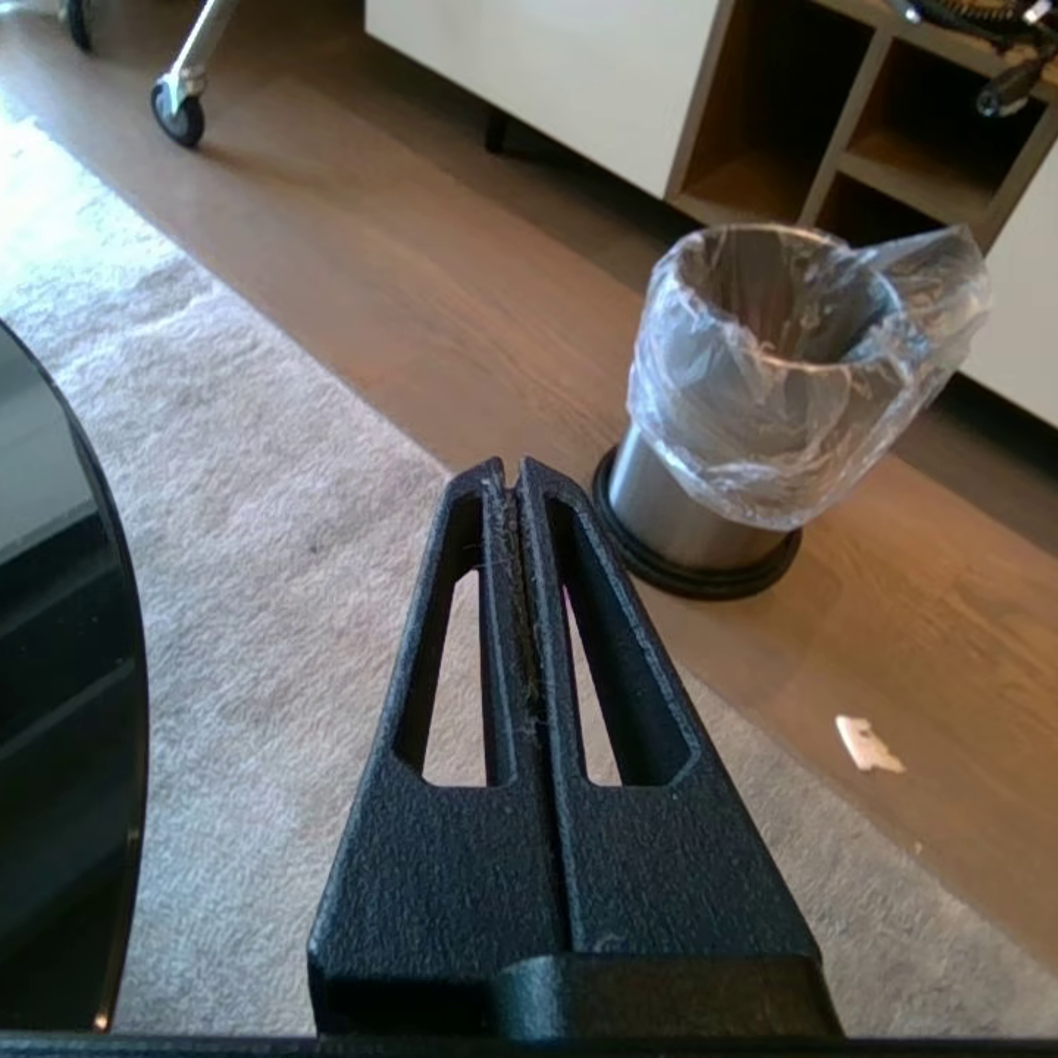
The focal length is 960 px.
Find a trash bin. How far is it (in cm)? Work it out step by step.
Location: (781, 382)
Endpoints: (652, 276), (873, 463)
Size in the image = √((873 − 652)² + (463 − 276)²) = 289 px
Real size ≈ 23.8 cm
Depth = focal length × real size / size in the image = 960 × 23.8 / 289 = 79.1 cm
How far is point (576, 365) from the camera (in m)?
1.201
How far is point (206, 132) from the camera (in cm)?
148.2
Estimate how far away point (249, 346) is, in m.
1.171
